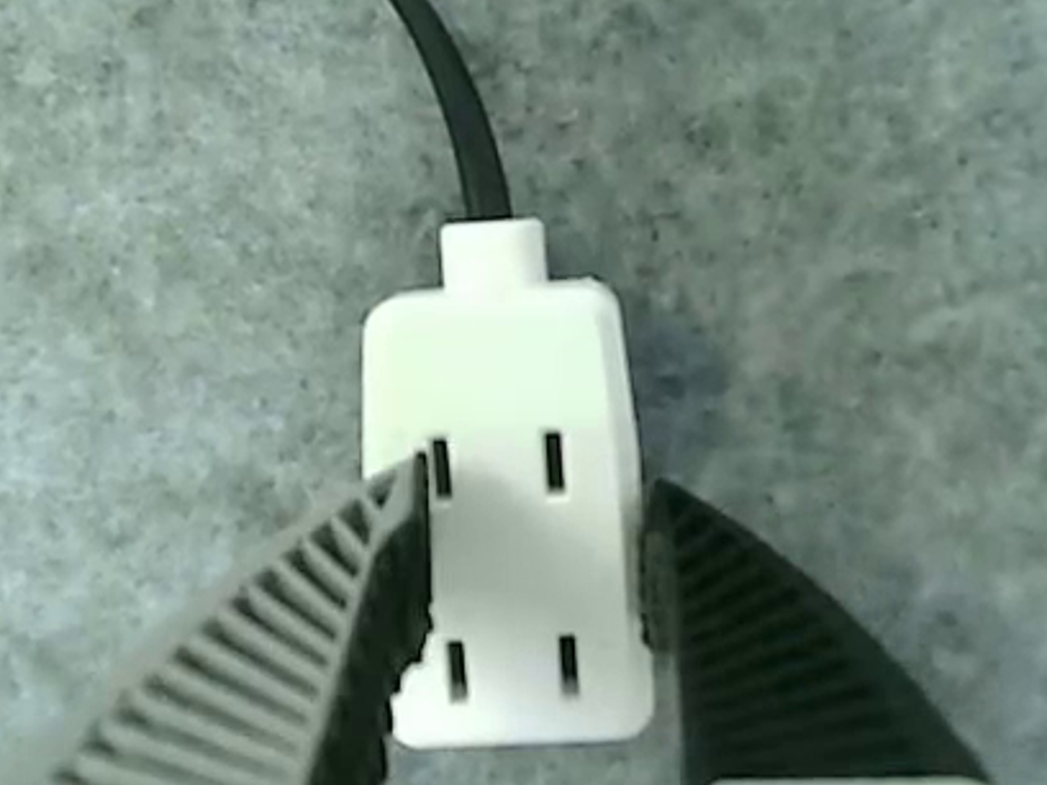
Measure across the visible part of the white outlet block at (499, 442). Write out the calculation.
Physical size ~ 5.5 cm
Endpoints: (486, 223), (519, 743)
Size in the image = sqrt((519 - 486)**2 + (743 - 223)**2) = 521 px
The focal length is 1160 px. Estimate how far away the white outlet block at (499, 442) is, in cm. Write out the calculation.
Distance = focal length * physical size / size in the image = 1160 * 5.5 / 521 = 12.2 cm
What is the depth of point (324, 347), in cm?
13.8
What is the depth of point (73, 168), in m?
0.13
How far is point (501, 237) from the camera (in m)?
0.12
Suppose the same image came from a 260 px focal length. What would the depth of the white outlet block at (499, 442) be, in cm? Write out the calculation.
Distance = focal length * physical size / size in the image = 260 * 5.5 / 521 = 2.7 cm
